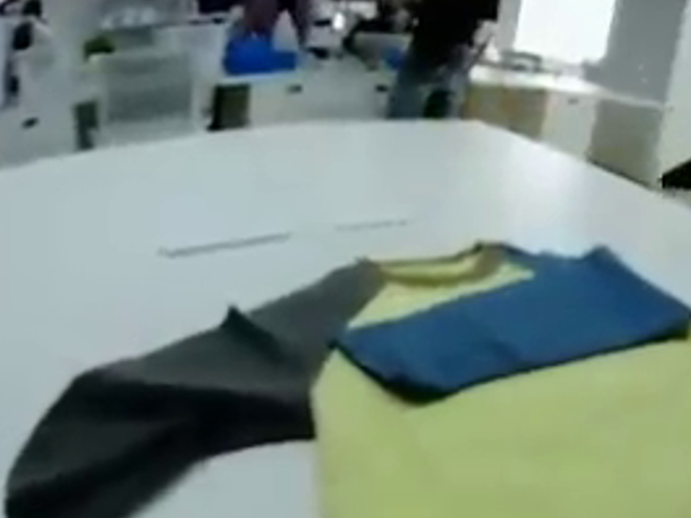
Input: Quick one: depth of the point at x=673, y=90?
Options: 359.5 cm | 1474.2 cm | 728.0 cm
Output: 359.5 cm
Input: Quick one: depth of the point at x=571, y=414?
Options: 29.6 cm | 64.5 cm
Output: 29.6 cm
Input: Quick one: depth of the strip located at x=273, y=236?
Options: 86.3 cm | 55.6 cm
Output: 55.6 cm
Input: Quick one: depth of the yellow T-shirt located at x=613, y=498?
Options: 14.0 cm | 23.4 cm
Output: 23.4 cm
